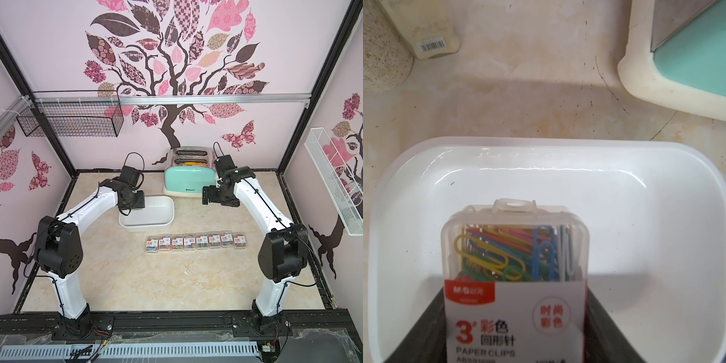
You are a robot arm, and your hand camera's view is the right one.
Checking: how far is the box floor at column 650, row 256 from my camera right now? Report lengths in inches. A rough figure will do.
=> 9 in.
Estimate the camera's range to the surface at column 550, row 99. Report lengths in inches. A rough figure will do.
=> 8 in.
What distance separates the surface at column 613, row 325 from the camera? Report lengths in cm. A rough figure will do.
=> 8 cm.
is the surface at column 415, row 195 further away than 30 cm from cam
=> No.
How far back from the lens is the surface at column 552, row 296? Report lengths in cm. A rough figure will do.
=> 7 cm.
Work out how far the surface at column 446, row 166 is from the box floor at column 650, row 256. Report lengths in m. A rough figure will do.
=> 0.21 m.
